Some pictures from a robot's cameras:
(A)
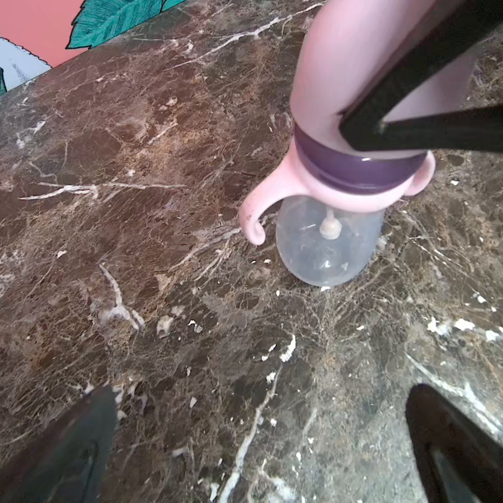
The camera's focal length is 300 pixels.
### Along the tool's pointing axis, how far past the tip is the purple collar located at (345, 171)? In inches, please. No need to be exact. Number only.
3

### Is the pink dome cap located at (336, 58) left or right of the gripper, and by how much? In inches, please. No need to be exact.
right by 1

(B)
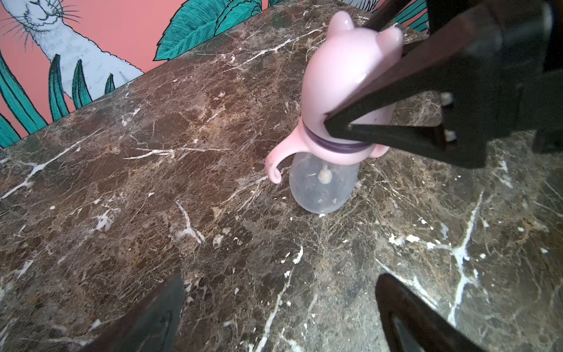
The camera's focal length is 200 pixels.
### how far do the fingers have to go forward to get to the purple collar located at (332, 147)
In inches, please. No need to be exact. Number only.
3

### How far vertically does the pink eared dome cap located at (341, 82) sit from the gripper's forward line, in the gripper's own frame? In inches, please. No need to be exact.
up by 3

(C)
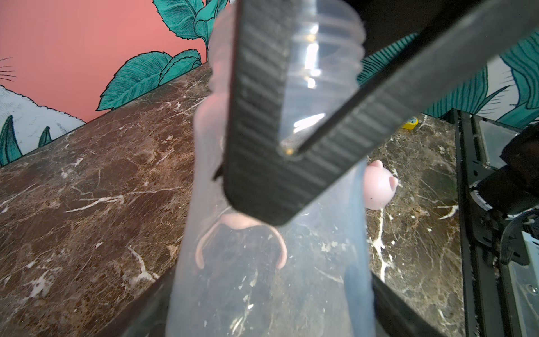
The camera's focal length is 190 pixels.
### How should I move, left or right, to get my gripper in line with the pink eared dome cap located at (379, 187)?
right

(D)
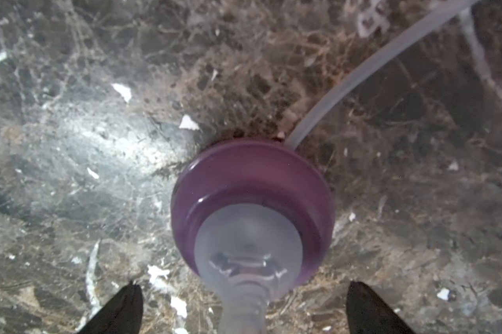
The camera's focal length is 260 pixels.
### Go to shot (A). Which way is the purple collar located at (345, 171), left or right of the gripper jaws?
right

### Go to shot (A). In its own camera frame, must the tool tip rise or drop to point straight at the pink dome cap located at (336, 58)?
up

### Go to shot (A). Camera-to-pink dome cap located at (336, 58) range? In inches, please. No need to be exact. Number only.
4

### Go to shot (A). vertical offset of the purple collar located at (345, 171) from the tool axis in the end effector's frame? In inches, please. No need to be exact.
up by 2

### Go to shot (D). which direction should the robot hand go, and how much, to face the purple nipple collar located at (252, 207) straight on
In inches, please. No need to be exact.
right by 0; up by 1

